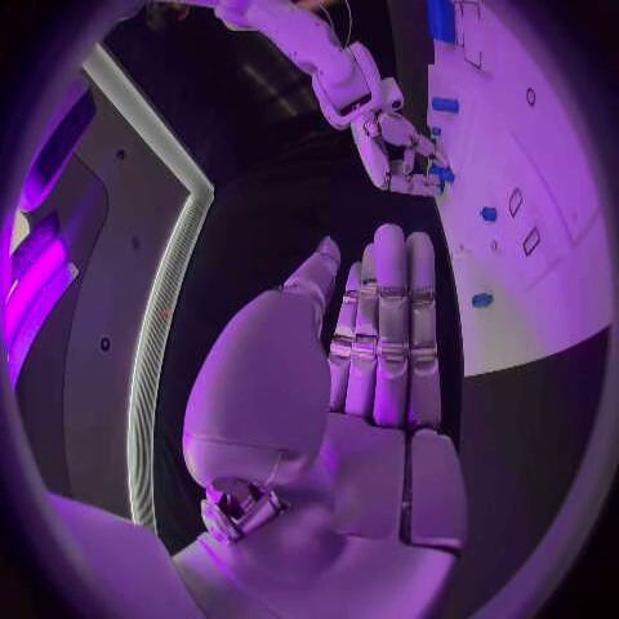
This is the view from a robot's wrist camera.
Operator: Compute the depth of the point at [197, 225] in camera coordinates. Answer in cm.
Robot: 162.0 centimetres
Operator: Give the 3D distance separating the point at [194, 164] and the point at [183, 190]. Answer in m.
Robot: 0.444 metres
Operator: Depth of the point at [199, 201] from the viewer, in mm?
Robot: 1705 millimetres
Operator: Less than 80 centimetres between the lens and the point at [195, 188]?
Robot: No
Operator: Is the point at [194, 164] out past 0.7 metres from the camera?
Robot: Yes
